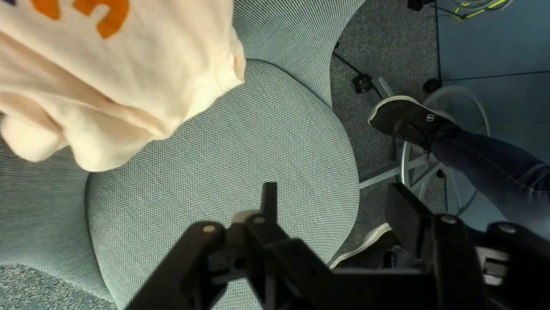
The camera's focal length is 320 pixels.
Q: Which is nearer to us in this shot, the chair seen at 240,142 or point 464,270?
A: Point 464,270
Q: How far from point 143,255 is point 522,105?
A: About 128 cm
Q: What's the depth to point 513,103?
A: About 113 cm
